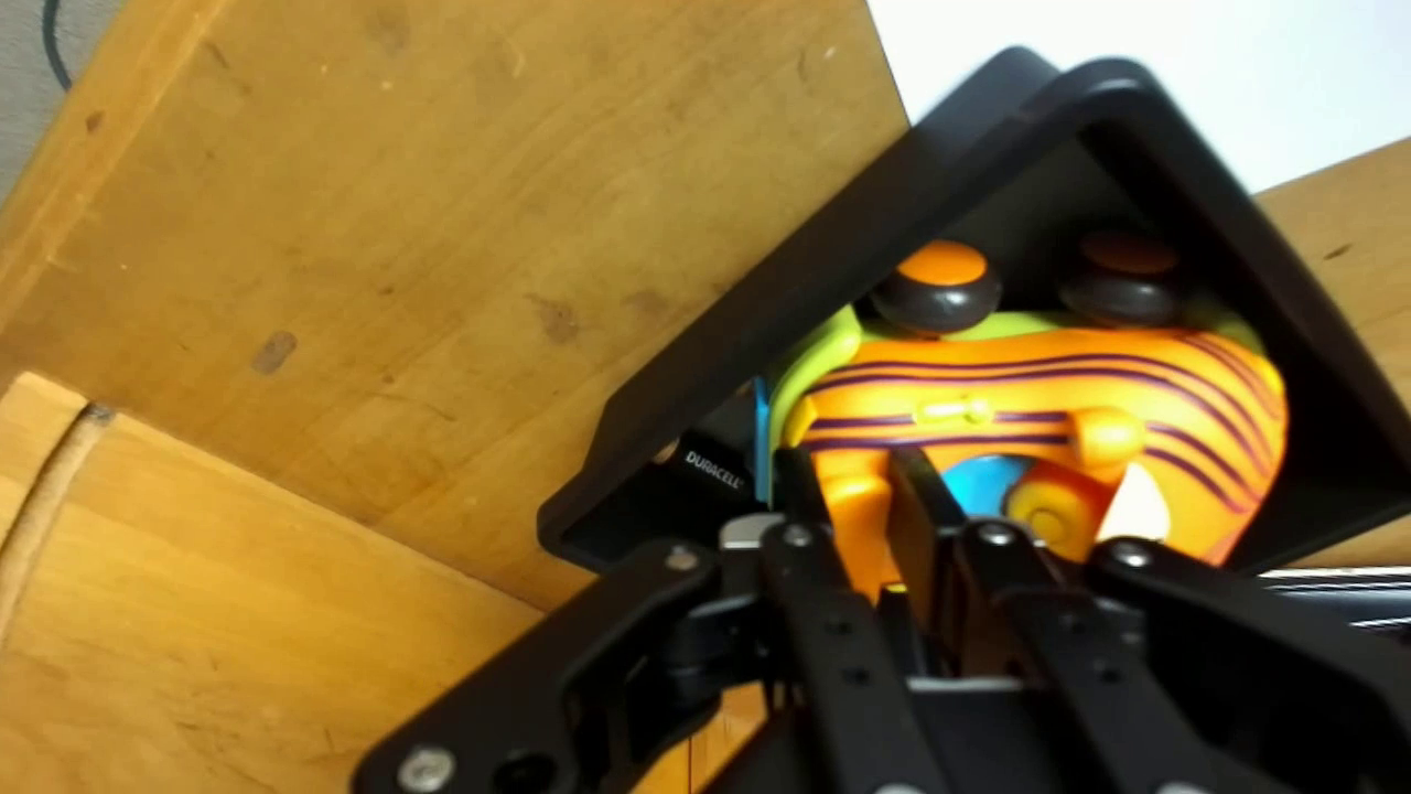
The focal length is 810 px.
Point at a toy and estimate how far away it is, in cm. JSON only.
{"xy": [1109, 428], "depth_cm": 15.8}
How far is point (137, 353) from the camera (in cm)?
22.9
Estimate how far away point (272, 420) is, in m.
0.250
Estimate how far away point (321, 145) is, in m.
0.183
